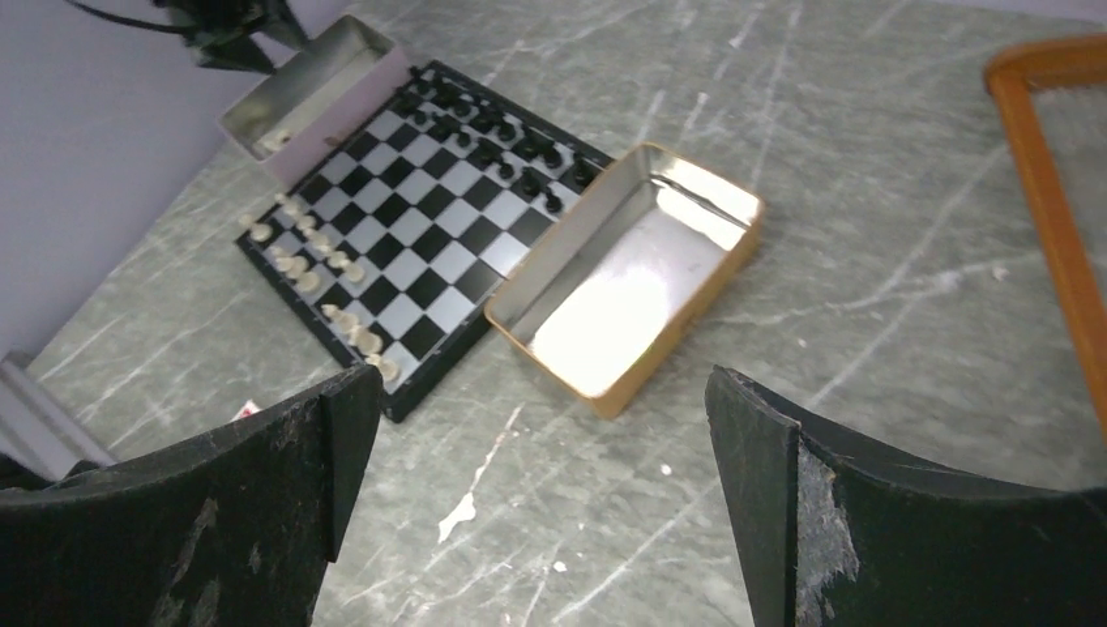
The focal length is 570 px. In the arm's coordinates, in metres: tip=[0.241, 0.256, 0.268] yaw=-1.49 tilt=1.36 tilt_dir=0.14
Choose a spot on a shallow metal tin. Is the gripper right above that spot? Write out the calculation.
Shallow metal tin: at (624, 273)
Where the gripper would land: (649, 517)
Error right in the image ≈ -0.007 m
Error up in the image ≈ 0.185 m
Image right, in the arm's axes = (cos(yaw), sin(yaw)) = (cos(-1.49), sin(-1.49)) = (0.081, -0.997)
Image up, in the arm's axes = (-sin(yaw), cos(yaw)) = (0.997, 0.081)
Move = error right * image right + error up * image up = -0.007 * (0.081, -0.997) + 0.185 * (0.997, 0.081) = (0.184, 0.022) m
New position = tip + move = (0.241, 0.256) + (0.184, 0.022) = (0.425, 0.278) m
Distance to move = sqrt(0.184^2 + 0.022^2) = 0.185 m
Lined up (within 0.02 m)? 0.185 >= 0.02, so no
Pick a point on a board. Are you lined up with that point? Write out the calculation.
Board: at (417, 205)
Where the gripper would land: (649, 517)
Error right in the image ≈ -0.193 m
Error up in the image ≈ 0.273 m
Image right, in the arm's axes = (cos(yaw), sin(yaw)) = (cos(-1.49), sin(-1.49)) = (0.081, -0.997)
Image up, in the arm's axes = (-sin(yaw), cos(yaw)) = (0.997, 0.081)
Move = error right * image right + error up * image up = -0.193 * (0.081, -0.997) + 0.273 * (0.997, 0.081) = (0.257, 0.215) m
New position = tip + move = (0.241, 0.256) + (0.257, 0.215) = (0.498, 0.471) m
Distance to move = sqrt(0.257^2 + 0.215^2) = 0.335 m
Lined up (within 0.02 m)? 0.335 >= 0.02, so no
